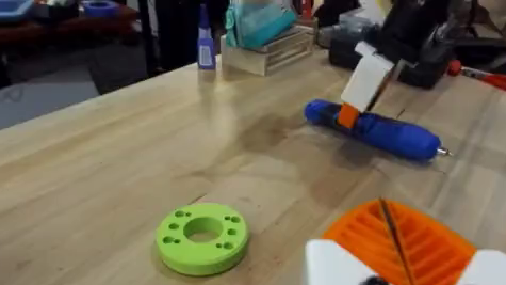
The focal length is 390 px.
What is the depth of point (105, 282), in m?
0.35
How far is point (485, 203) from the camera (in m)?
0.49
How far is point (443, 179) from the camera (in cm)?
52.3
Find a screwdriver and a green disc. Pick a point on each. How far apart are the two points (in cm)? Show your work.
Screwdriver: at (404, 139), depth: about 53.1 cm
Green disc: at (202, 234), depth: about 40.3 cm
Gap across the image: about 27.4 cm
Depth gap = 53.1 - 40.3 = 12.8 cm
Total distance = sqrt(gap across the image^2 + depth gap^2) = sqrt(27.4^2 + 12.8^2) = 30.2 cm
